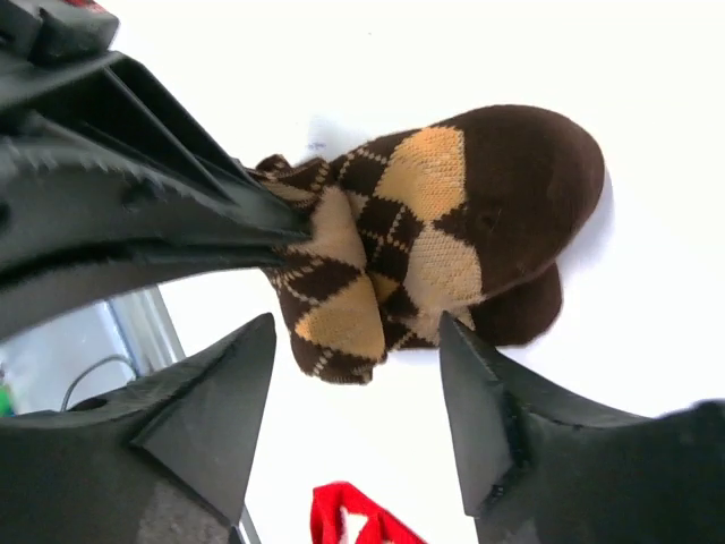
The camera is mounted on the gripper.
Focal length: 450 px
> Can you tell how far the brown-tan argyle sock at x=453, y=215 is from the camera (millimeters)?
Around 142 mm
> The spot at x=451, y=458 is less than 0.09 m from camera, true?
No
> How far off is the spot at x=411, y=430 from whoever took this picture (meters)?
Around 0.218 m
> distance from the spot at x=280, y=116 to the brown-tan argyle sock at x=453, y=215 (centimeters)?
Around 10.5 cm
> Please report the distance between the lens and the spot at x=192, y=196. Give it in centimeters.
Around 10.7 cm
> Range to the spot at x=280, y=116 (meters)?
Around 0.203 m
